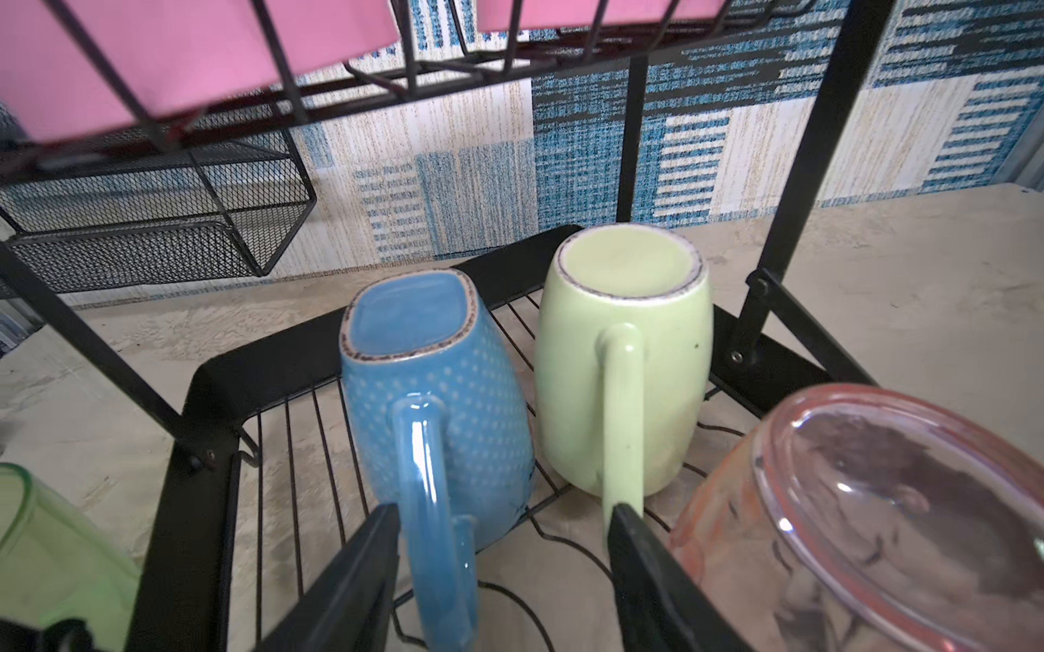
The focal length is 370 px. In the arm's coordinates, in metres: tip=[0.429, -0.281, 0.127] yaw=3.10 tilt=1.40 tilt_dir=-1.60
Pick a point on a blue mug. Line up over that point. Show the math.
Blue mug: pixel (434, 383)
Spot straight below the gripper: (523, 640)
Offset right in the image ≈ -0.023 m
Offset up in the image ≈ 0.037 m
Image right, in the arm's axes = (cos(yaw), sin(yaw)) = (cos(3.10), sin(3.10)) = (-0.999, 0.042)
Image up, in the arm's axes = (-sin(yaw), cos(yaw)) = (-0.042, -0.999)
Move = offset right * image right + offset up * image up = -0.023 * (-0.999, 0.042) + 0.037 * (-0.042, -0.999) = (0.021, -0.038) m
New position = tip + move = (0.429, -0.281) + (0.021, -0.038) = (0.450, -0.319) m
Distance to move = sqrt(0.021^2 + (-0.038)^2) = 0.043 m
Lined up already (within 0.02 m)? 0.043 >= 0.02, so no
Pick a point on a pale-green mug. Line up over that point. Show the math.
Pale-green mug: pixel (621, 360)
Spot straight below the gripper: (523, 640)
Offset right in the image ≈ 0.041 m
Offset up in the image ≈ 0.049 m
Image right, in the arm's axes = (cos(yaw), sin(yaw)) = (cos(3.10), sin(3.10)) = (-0.999, 0.042)
Image up, in the arm's axes = (-sin(yaw), cos(yaw)) = (-0.042, -0.999)
Move = offset right * image right + offset up * image up = 0.041 * (-0.999, 0.042) + 0.049 * (-0.042, -0.999) = (-0.043, -0.047) m
New position = tip + move = (0.429, -0.281) + (-0.043, -0.047) = (0.386, -0.328) m
Distance to move = sqrt((-0.043)^2 + (-0.047)^2) = 0.064 m
Lined up already (within 0.02 m)? 0.064 >= 0.02, so no
